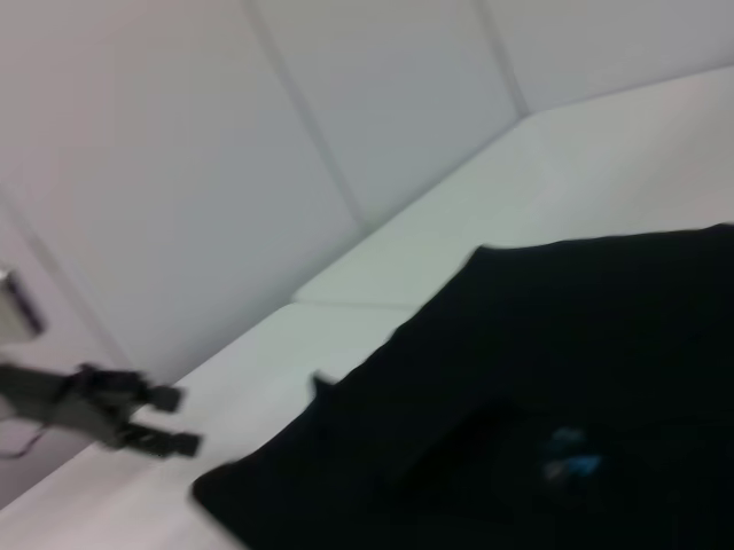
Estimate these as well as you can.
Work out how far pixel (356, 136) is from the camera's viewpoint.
about 1.072 metres

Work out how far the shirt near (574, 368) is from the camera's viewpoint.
about 0.496 metres

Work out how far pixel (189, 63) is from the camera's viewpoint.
about 0.934 metres

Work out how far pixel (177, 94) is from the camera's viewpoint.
about 0.927 metres

